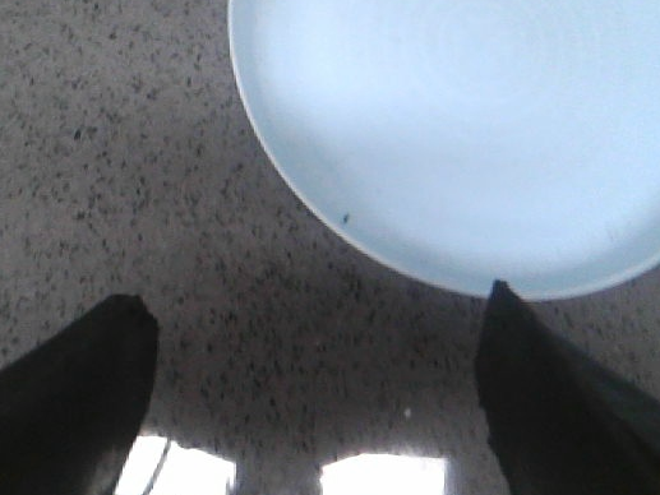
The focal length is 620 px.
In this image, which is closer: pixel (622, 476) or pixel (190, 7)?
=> Pixel (622, 476), I think.
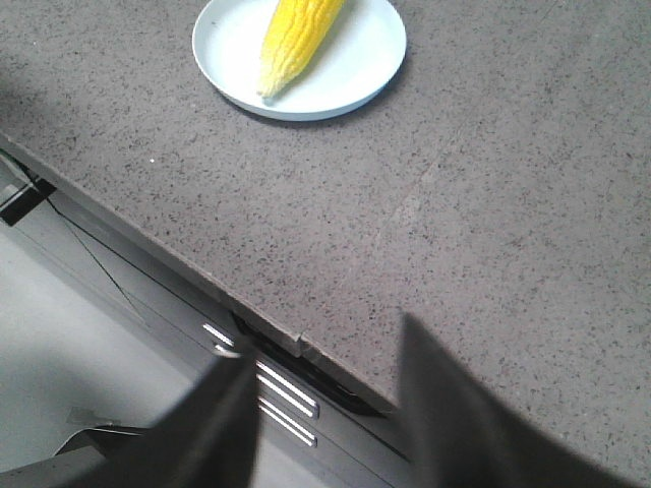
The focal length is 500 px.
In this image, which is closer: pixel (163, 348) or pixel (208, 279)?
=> Pixel (208, 279), I think.
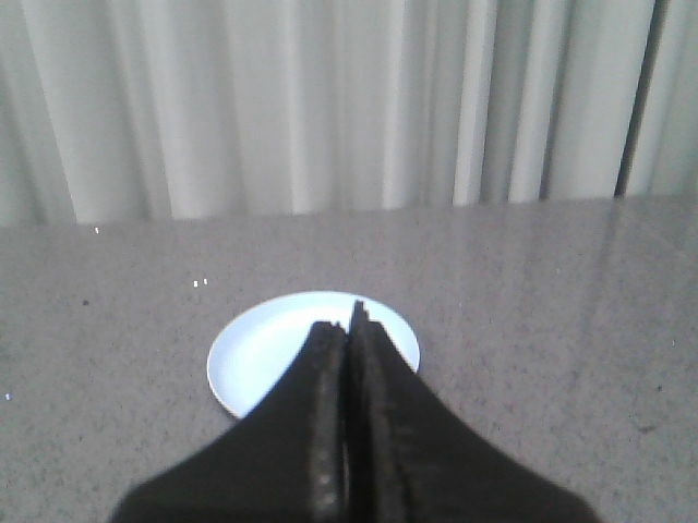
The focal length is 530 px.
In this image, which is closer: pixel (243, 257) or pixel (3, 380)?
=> Pixel (3, 380), I think.
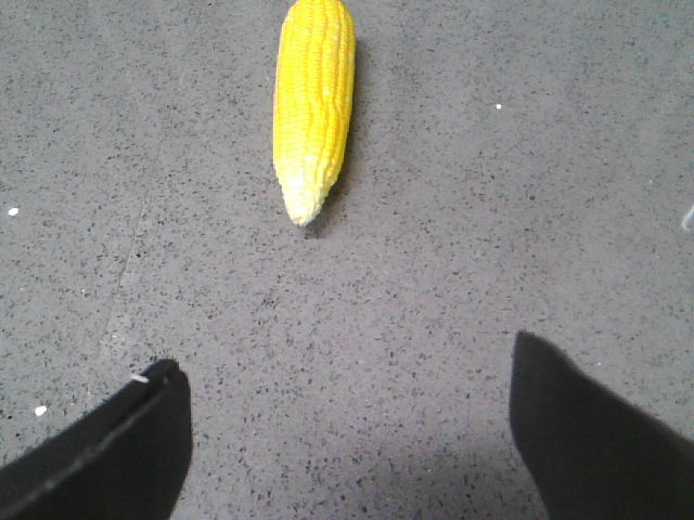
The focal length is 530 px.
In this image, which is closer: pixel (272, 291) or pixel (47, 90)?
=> Pixel (272, 291), I think.
